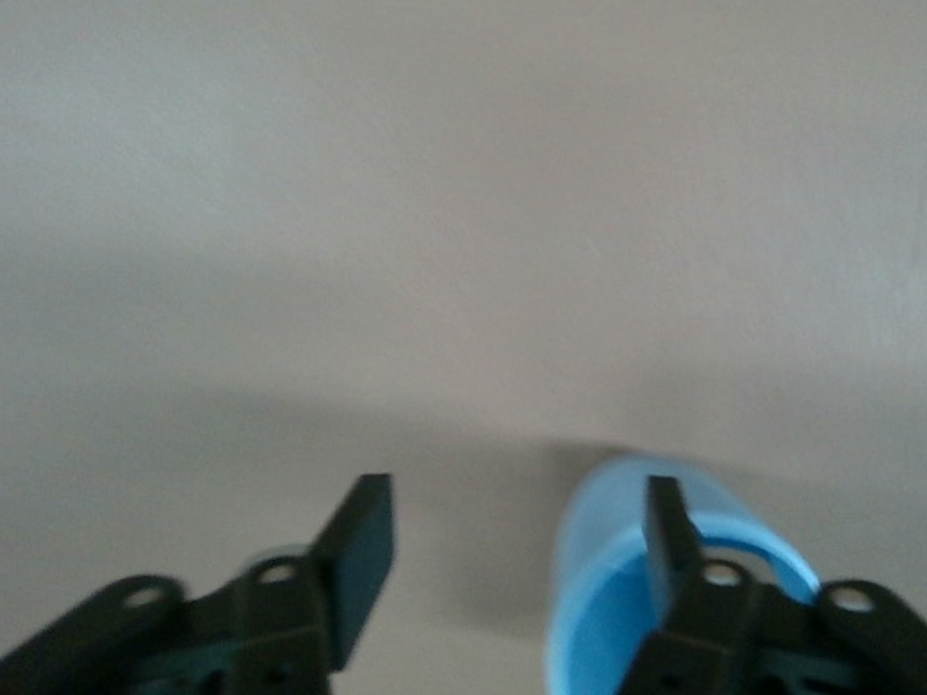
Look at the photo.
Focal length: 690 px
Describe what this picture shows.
A black two-fingered gripper is open above a plain grey surface, with a light blue cup at the right finger.
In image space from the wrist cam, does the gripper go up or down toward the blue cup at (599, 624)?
Down
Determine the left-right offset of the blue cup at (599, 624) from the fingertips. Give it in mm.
Right: 22 millimetres
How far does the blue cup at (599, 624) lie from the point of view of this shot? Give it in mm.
About 197 millimetres
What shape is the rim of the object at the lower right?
Round
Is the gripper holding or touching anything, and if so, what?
Not gripping anything; one finger overlaps the blue cup
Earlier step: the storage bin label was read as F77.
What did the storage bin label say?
F77
